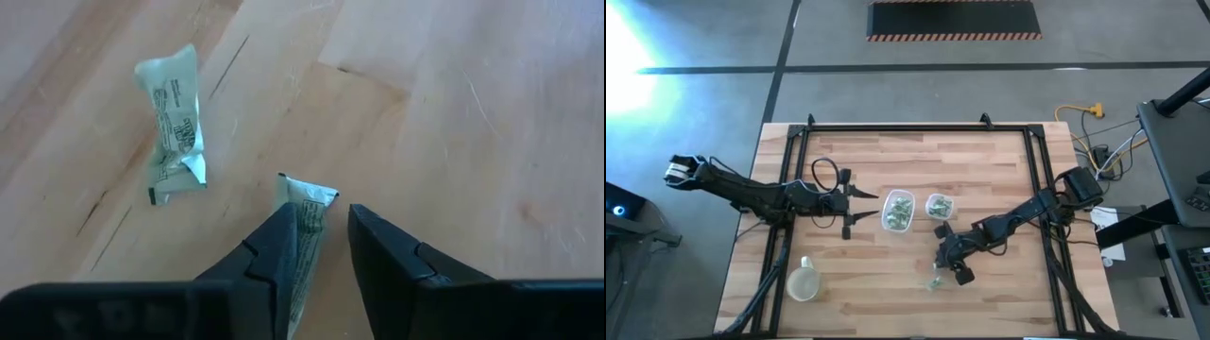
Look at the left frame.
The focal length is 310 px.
Prompt: What movement along the gripper's own three axes takes its tips to the packet at x=304, y=204?
Response: 1.0 centimetres to the left, 0.8 centimetres up, 0.4 centimetres back

